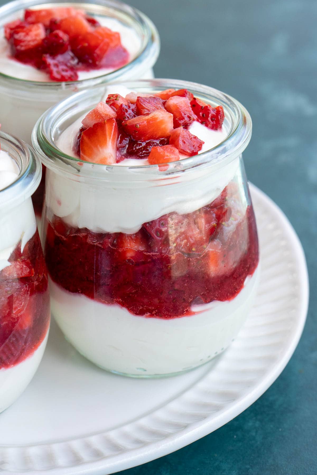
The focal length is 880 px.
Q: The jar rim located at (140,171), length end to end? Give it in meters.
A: about 0.070 meters
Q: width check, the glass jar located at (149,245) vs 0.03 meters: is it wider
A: yes
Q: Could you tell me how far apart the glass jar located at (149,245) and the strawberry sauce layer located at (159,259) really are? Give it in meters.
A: about 0.006 meters
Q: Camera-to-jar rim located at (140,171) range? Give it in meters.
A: about 0.263 meters
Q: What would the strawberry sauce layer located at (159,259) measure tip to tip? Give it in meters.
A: about 0.067 meters
